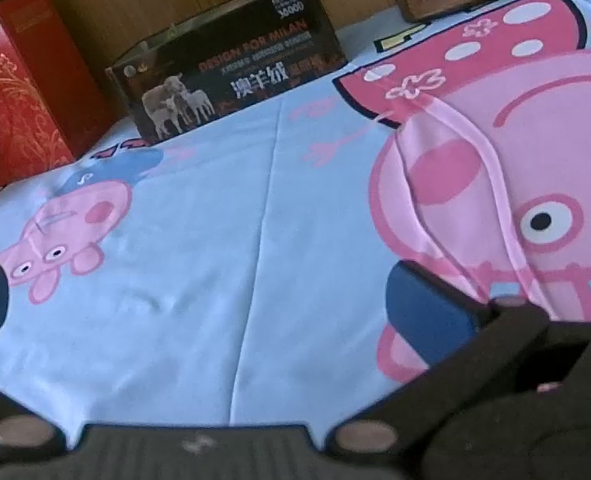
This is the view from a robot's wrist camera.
1. If you measured straight from point (189, 162) to point (227, 314) with a ruler, what would you get?
(a) 355 mm
(b) 641 mm
(c) 197 mm
(c) 197 mm
2. Depth estimate for point (586, 313), please.
(a) 70 mm
(b) 114 mm
(c) 43 mm
(d) 186 mm
(d) 186 mm
3. Point (189, 162) or point (227, 314): which one is farther away from the camera?
(a) point (227, 314)
(b) point (189, 162)
(b) point (189, 162)
4. What's the camera's distance to point (538, 248)?
(a) 1257 mm
(b) 394 mm
(c) 704 mm
(d) 220 mm
(d) 220 mm
